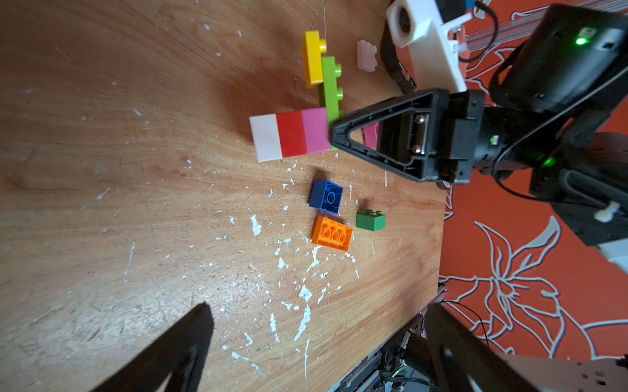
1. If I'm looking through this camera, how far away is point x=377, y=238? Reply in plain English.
The depth is 38 centimetres.
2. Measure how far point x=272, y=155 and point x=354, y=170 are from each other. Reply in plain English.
Around 18 centimetres, point to point.
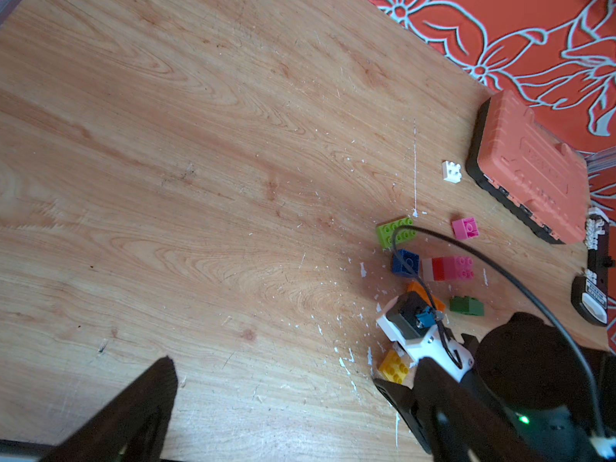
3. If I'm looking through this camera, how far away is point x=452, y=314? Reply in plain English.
The depth is 42 centimetres.
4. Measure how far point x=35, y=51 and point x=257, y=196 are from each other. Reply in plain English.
Around 28 centimetres, point to point.
